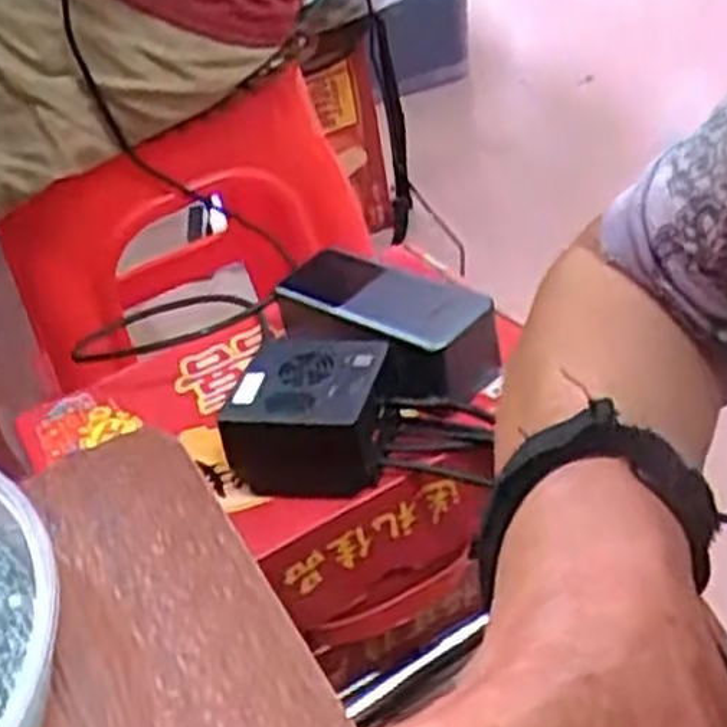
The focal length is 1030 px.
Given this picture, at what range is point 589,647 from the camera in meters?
0.181

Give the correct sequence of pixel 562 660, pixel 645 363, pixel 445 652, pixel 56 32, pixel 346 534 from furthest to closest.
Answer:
pixel 56 32
pixel 445 652
pixel 346 534
pixel 645 363
pixel 562 660

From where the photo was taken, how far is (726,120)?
0.313 m

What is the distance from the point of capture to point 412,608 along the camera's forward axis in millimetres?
557

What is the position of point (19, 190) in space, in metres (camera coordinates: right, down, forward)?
(-0.266, -0.134, 0.793)

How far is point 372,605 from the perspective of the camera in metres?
0.551

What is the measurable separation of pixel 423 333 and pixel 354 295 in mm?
53

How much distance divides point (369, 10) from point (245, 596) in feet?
3.361

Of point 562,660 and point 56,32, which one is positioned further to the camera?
point 56,32

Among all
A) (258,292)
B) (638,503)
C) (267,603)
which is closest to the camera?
(638,503)

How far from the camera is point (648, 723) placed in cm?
16.8

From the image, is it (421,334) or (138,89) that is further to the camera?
(138,89)

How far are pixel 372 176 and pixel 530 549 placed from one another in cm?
124.2

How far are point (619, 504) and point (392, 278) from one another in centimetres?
36.6

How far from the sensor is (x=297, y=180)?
1.004m

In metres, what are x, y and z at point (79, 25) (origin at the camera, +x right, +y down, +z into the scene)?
(-0.200, -0.239, 0.732)

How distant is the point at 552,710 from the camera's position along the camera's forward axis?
0.164 meters

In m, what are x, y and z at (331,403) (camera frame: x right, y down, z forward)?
(-0.016, 0.020, 0.512)

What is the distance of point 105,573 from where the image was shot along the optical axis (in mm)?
422

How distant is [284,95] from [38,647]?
643 millimetres

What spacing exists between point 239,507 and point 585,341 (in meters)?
0.275

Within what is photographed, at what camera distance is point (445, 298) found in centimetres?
56.2

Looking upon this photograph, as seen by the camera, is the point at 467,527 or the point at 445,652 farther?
the point at 445,652
